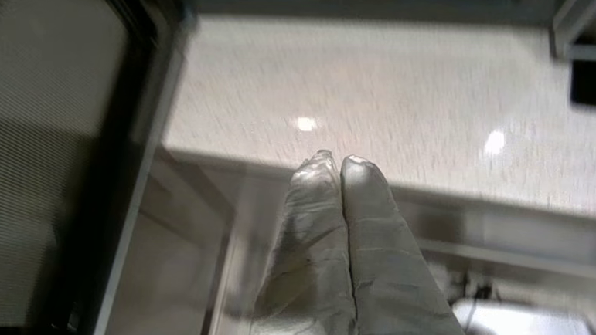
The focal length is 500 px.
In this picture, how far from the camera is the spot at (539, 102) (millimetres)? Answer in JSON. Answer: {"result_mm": 488}
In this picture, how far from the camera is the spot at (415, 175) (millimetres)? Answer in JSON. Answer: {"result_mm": 475}
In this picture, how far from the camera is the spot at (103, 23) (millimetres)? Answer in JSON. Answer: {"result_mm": 403}
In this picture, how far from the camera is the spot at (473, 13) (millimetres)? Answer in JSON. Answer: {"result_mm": 472}
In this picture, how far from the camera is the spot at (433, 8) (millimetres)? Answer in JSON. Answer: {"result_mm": 473}
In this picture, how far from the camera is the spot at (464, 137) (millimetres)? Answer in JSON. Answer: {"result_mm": 483}
